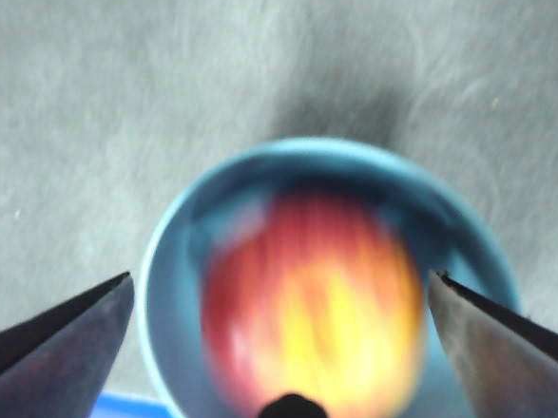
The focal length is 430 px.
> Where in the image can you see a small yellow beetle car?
not in this picture
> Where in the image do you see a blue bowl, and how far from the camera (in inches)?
(166, 259), 5.9 in
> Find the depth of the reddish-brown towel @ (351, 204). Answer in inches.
not visible
